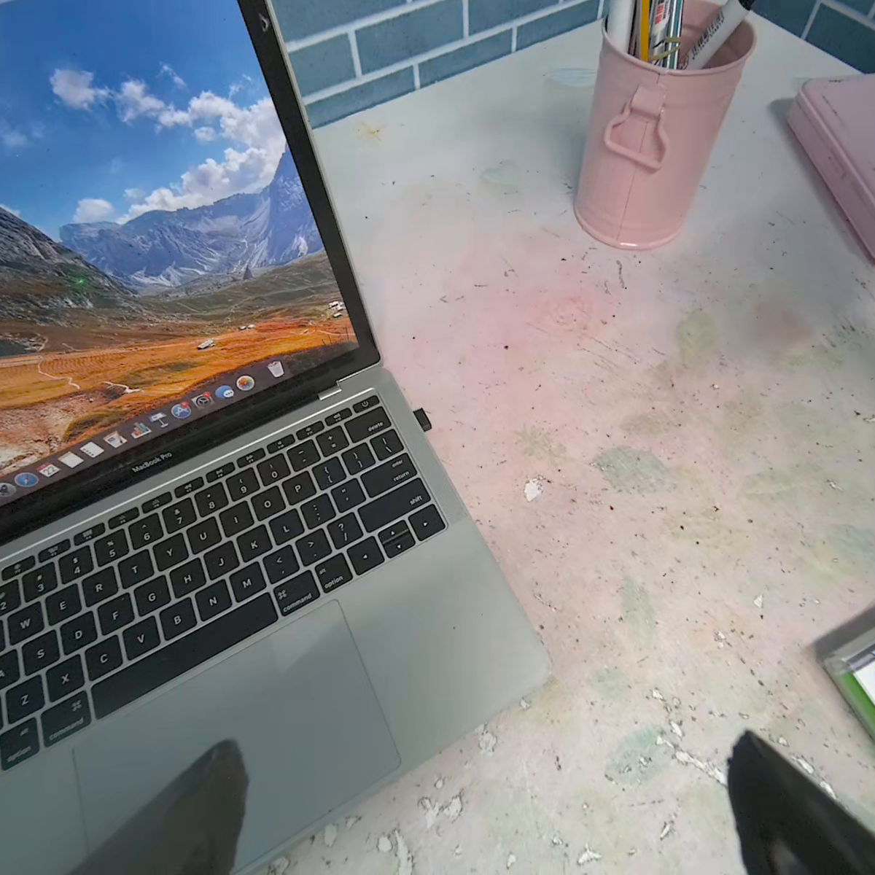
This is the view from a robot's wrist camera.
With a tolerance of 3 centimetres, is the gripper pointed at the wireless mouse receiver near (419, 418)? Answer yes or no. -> No
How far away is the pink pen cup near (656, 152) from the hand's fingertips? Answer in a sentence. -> The Euclidean distance from the gripper fingertips to the pink pen cup near (656, 152) is 34.8 centimetres.
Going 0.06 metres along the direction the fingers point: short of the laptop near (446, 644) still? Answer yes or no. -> Yes
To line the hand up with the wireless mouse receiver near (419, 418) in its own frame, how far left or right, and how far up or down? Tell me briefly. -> It's 4.2 centimetres to the left and 2.8 centimetres down.
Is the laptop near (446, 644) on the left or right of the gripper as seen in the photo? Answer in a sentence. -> To center on the laptop near (446, 644), the arm must translate left.
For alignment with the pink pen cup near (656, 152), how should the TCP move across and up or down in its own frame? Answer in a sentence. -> The gripper should go 11.1 centimetres to the right and 11.5 centimetres up.
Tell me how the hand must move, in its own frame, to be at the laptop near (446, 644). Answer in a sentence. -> It's 2.0 centimetres to the left, 10.1 centimetres down and 12.4 centimetres forward.
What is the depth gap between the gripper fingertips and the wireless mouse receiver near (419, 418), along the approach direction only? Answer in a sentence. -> Along the tool axis, the wireless mouse receiver near (419, 418) sits beyond the tool tip by 23.1 centimetres.
